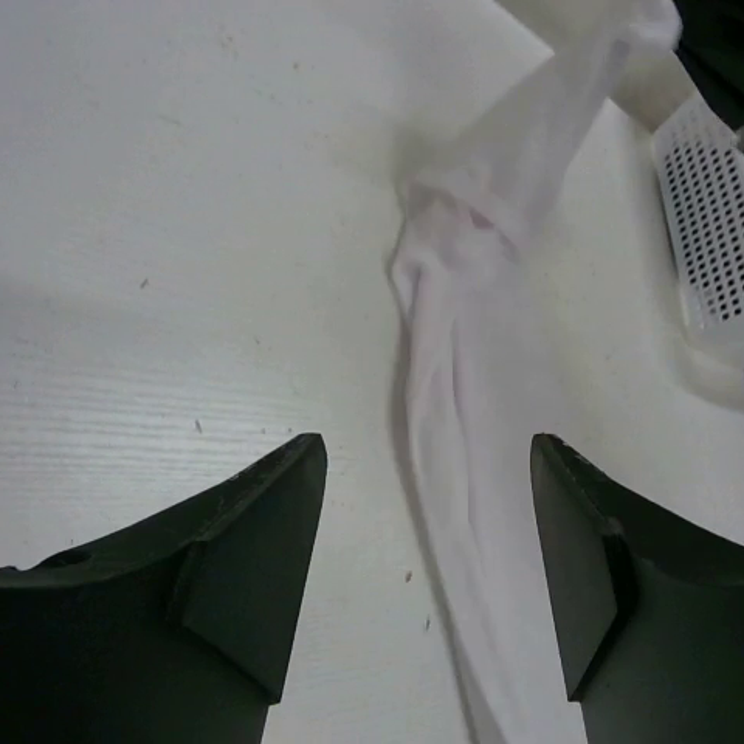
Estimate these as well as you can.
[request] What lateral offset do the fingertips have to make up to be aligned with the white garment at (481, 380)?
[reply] Right by 2.9cm.
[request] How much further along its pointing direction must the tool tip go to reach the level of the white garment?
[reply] 16.8cm.
